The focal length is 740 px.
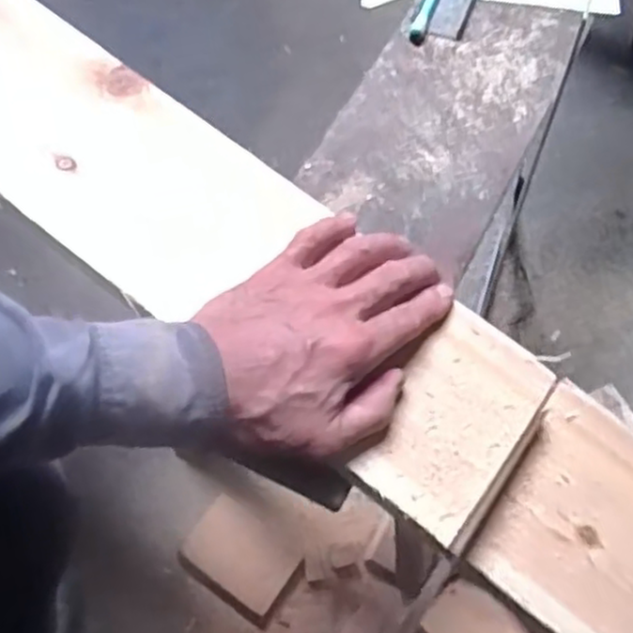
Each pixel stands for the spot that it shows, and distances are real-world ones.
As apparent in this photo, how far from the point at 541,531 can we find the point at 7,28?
0.466 meters

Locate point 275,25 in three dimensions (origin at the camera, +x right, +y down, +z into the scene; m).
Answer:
(-0.069, -0.482, 1.255)

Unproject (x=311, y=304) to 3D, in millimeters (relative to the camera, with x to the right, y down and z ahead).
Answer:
(-3, -6, 400)

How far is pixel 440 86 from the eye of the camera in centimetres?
57.0

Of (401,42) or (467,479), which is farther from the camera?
(401,42)

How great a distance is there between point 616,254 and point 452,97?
652mm

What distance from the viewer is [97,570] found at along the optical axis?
831mm

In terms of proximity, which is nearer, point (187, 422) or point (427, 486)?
point (187, 422)

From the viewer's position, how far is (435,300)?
0.443 meters

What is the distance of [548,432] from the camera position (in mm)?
428

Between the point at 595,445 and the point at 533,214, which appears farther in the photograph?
the point at 533,214

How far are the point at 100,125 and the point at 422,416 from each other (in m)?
0.273

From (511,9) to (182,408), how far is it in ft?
1.469

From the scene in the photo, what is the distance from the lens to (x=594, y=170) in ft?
3.844

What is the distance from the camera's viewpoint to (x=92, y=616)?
0.810 m

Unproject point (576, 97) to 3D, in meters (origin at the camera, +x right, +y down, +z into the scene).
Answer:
(0.403, -0.340, 1.198)

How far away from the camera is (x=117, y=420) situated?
34.9cm

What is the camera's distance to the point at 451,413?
424 millimetres

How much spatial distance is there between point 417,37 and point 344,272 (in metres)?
0.264

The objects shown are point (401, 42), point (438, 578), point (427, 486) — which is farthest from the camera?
point (438, 578)

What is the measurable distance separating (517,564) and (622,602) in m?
0.059

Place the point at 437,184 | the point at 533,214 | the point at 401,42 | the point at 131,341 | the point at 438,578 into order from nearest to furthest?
the point at 131,341 < the point at 437,184 < the point at 401,42 < the point at 438,578 < the point at 533,214

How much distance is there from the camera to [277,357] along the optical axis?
1.250ft
